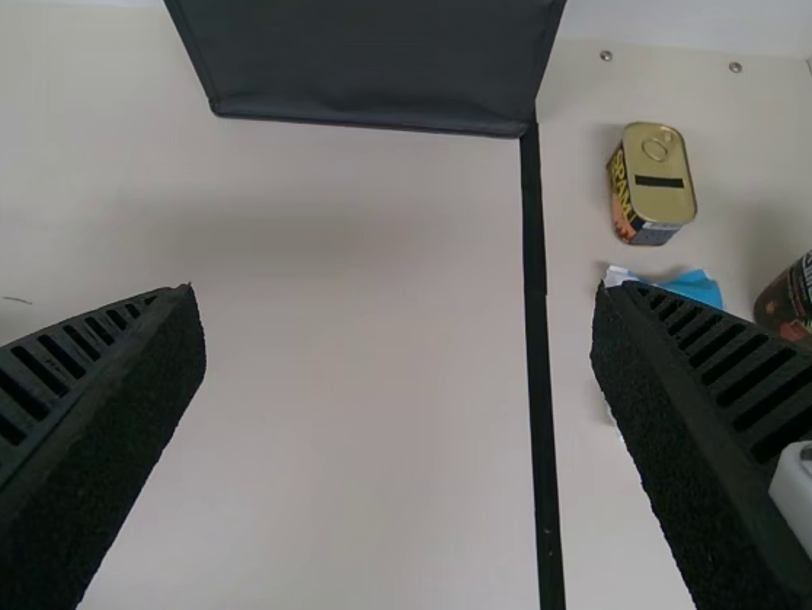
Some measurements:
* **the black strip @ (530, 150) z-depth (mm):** 534
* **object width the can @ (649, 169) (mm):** 64
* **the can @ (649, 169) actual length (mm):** 110
